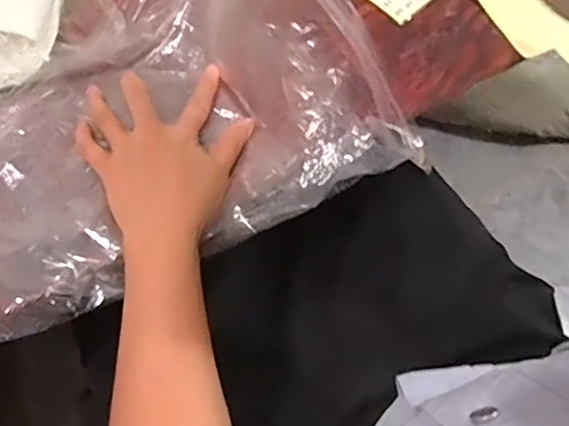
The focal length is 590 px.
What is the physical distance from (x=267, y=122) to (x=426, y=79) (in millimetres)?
155

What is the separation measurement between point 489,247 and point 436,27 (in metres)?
0.219

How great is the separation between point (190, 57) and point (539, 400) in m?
0.391

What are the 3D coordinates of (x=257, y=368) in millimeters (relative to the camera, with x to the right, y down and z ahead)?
(-25, 144, 531)

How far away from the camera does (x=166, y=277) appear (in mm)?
406

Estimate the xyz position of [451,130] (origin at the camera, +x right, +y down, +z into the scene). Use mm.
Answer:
(357, -175, 1326)

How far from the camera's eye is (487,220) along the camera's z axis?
4.331 ft

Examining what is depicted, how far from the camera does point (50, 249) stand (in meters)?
0.431

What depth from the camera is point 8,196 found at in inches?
17.61

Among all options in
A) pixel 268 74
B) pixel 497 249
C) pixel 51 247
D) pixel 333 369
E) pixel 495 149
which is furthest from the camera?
pixel 495 149

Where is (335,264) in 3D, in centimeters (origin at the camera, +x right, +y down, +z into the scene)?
(4.9, 5.1, 57.1)

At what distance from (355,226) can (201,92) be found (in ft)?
0.660

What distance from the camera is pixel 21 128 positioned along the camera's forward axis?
47.8 centimetres

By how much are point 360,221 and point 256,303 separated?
0.432 feet

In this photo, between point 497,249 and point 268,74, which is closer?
point 268,74

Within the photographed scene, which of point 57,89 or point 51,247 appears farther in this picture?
point 57,89

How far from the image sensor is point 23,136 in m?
0.477

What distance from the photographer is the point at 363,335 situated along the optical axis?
55.1cm

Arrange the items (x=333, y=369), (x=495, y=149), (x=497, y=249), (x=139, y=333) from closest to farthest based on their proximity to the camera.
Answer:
(x=139, y=333), (x=333, y=369), (x=497, y=249), (x=495, y=149)

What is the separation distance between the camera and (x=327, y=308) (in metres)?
0.559

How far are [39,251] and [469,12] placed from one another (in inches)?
17.34

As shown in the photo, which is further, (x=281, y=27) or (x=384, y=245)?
(x=384, y=245)

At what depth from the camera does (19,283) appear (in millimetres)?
413
